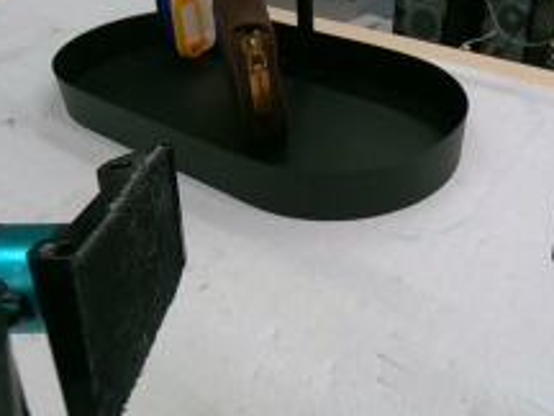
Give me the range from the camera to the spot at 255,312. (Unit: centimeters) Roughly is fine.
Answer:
about 23 cm
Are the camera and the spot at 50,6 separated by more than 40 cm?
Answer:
yes
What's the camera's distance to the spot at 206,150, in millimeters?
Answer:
about 293 mm
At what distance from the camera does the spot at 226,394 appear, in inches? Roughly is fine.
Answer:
about 8 in
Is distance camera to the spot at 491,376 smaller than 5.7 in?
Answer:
no
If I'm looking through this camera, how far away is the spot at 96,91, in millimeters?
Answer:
about 414 mm
